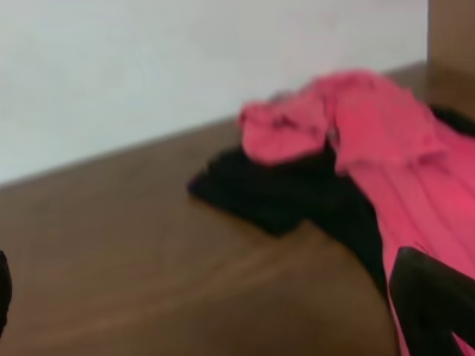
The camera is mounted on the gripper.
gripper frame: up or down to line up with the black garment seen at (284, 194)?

Down.

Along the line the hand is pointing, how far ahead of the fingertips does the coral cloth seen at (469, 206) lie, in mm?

Roughly 202 mm.

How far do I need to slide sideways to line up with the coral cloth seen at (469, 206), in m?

0.229 m to the right.

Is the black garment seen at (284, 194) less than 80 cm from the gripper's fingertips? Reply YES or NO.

YES.

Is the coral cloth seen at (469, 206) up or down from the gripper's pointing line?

Down.

